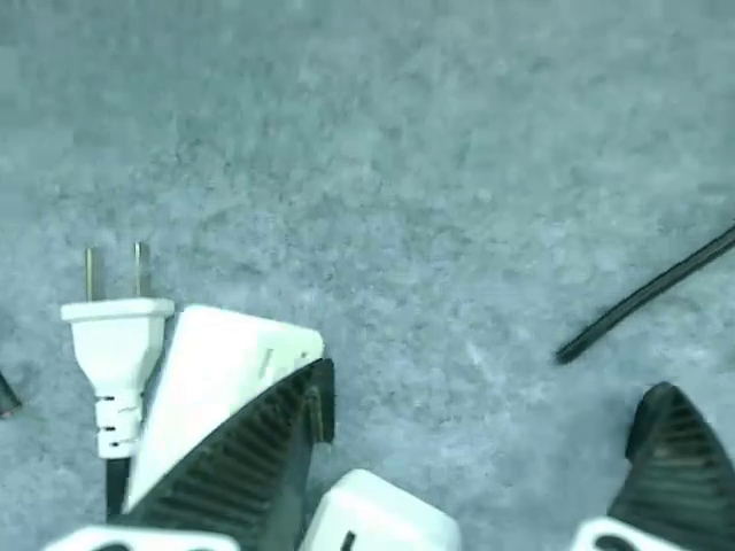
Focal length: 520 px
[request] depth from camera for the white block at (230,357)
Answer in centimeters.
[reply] 11.7 centimeters from the camera.
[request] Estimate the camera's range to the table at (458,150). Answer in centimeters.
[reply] 13.0 centimeters.
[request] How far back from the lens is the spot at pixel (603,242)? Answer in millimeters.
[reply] It's roughly 122 millimeters from the lens.
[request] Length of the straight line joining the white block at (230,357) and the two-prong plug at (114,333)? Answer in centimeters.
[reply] About 3.4 centimeters apart.
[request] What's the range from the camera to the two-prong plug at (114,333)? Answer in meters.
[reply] The camera is 0.129 meters from the two-prong plug at (114,333).
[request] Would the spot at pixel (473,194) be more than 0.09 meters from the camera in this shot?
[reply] yes
